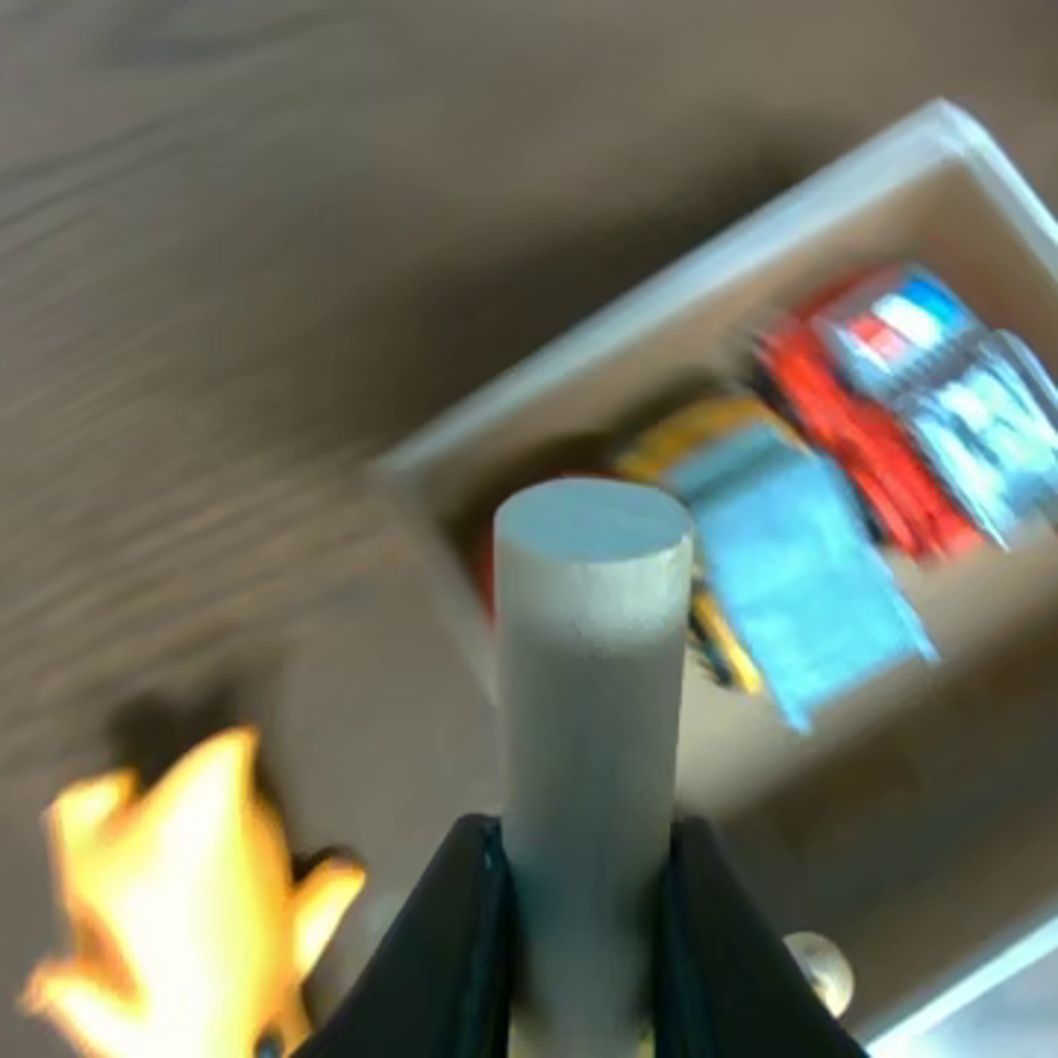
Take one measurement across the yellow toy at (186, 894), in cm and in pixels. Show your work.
Real size ≈ 8.7 cm
Edge pixels: (56, 879), (342, 912)
Apparent size = √((342 − 56)² + (912 − 879)²) = 288 px
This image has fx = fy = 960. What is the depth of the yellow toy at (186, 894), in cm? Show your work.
Depth = focal length × real size ÷ apparent size = 960 × 8.7 ÷ 288 = 29.0 cm
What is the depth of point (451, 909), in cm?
7.3
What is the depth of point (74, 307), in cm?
36.6
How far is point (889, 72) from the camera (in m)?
0.37
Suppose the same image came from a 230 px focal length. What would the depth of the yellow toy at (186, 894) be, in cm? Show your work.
Depth = focal length × real size ÷ apparent size = 230 × 8.7 ÷ 288 = 6.9 cm
